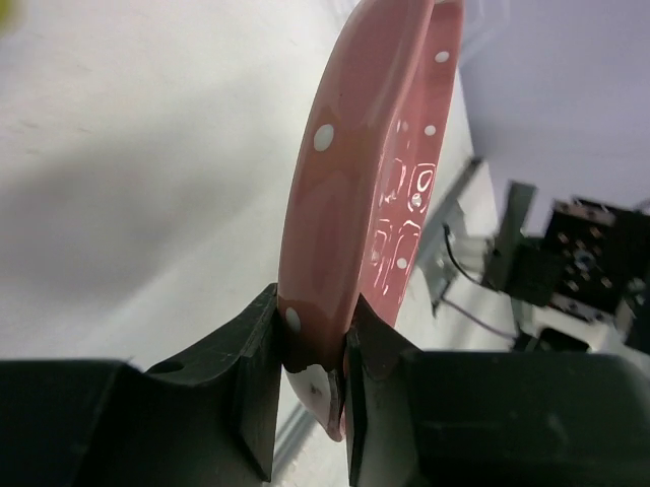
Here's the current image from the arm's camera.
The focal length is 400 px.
Q: Please report the distance between the lens and pixel 493,251. Report lengths in cm.
A: 35.1 cm
Q: Camera distance of pixel 184,284? Report lengths in cm.
A: 32.0 cm
Q: Is the gap between the camera and pixel 334,383 smaller than 5 cm?
A: no
Q: What's the range from the camera to pixel 156,128? Report lengths in cm.
A: 29.6 cm
Q: Which one is more distant from the lens: pixel 567,293 or pixel 31,49?
A: pixel 567,293
Q: Camera-to-pixel 460,139 range? Report lengths in cm.
A: 78.1 cm
